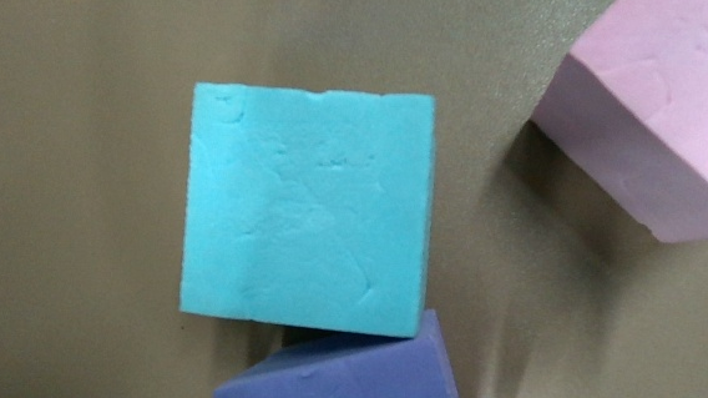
gripper opening for the light blue block near 308,215: 0.061 m
